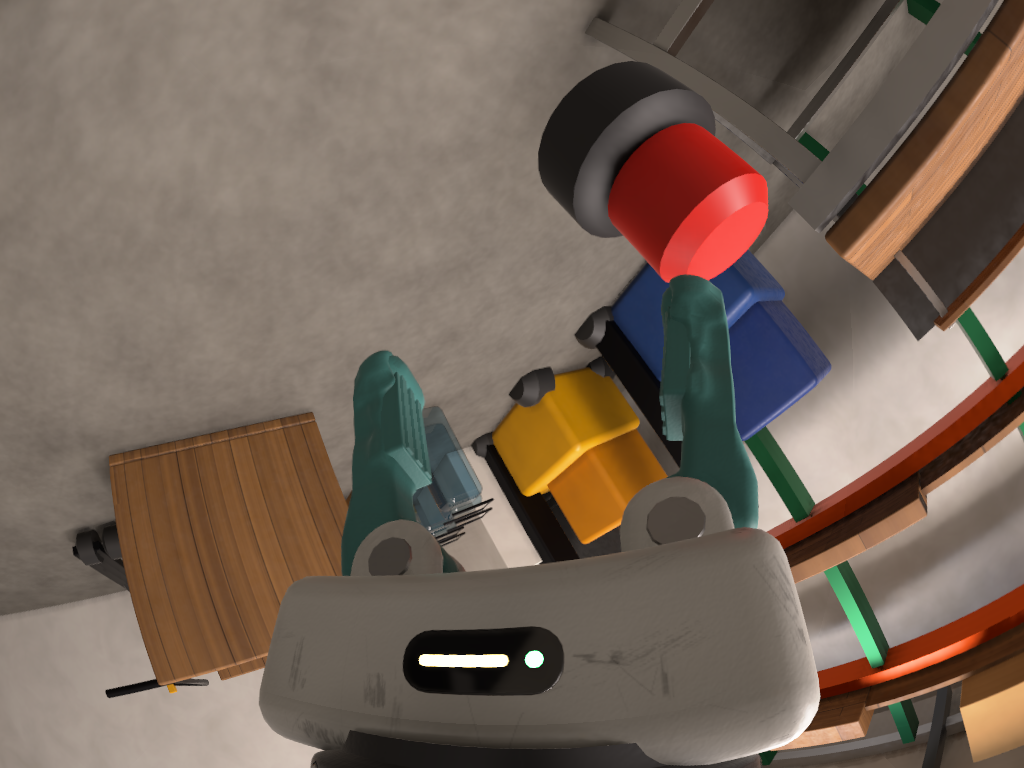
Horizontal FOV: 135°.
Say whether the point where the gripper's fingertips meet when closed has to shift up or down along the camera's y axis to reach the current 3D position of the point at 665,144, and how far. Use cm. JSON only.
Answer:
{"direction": "up", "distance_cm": 5.8}

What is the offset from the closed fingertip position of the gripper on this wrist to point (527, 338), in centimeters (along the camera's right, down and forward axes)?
(7.4, -22.4, 211.9)

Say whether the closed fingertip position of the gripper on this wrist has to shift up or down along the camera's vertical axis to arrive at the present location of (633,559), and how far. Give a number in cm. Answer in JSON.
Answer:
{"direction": "down", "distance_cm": 3.2}

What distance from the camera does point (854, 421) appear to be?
2499 millimetres

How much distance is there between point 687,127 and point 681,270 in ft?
0.150

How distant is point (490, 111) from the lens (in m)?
1.011

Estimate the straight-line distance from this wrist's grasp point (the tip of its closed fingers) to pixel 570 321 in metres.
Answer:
2.252

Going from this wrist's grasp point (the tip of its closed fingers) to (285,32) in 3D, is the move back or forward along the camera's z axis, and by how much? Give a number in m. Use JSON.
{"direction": "forward", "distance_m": 0.457}

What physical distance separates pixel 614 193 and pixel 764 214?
0.160ft

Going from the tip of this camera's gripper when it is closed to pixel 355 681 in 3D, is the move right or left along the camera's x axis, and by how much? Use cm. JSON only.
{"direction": "left", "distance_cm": 2.5}

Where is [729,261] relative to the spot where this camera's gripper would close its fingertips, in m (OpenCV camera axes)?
(0.068, -0.030, 0.009)

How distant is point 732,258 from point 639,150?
49 millimetres

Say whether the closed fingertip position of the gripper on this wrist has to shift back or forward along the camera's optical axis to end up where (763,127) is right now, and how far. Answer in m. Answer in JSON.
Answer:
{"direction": "forward", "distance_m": 0.524}

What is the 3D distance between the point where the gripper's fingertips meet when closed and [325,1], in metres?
0.943

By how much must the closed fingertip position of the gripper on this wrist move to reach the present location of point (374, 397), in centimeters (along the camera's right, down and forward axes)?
(-4.3, 1.6, -1.0)

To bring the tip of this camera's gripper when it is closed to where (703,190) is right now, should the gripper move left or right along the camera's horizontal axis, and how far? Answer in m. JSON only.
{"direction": "right", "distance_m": 0.046}

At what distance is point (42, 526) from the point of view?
1.143 meters

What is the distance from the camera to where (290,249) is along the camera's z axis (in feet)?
3.472

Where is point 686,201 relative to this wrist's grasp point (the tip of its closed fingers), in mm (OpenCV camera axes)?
(42, -38, -18)

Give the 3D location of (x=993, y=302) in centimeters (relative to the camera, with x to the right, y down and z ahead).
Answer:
(313.4, -53.0, 152.2)
